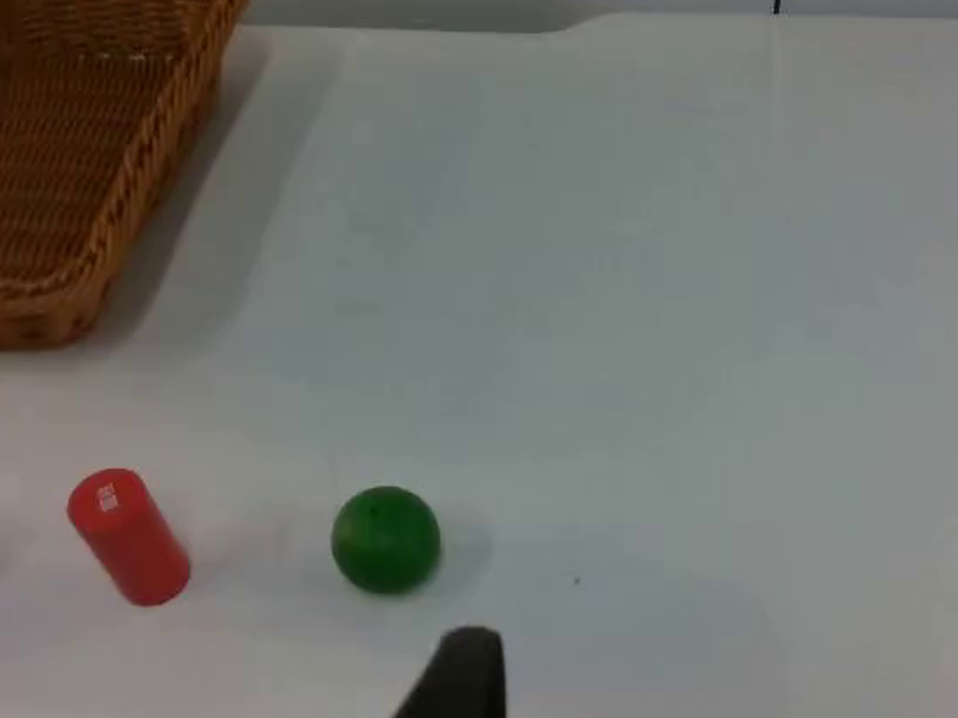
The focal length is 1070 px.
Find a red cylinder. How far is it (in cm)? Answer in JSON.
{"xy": [130, 534], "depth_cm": 40.5}
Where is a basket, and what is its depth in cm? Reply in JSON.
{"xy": [114, 251], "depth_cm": 52.8}
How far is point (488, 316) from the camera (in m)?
0.546
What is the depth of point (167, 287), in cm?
56.4
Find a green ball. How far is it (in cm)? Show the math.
Location: (386, 538)
Opposite edges: (330, 541), (441, 541)
Span in the image = 441 - 330 = 111 px
True span ~ 4.3 cm
Distance = focal length * true span / span in the image = 1070 * 4.3 / 111 = 41.5 cm
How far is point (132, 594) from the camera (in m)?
0.434
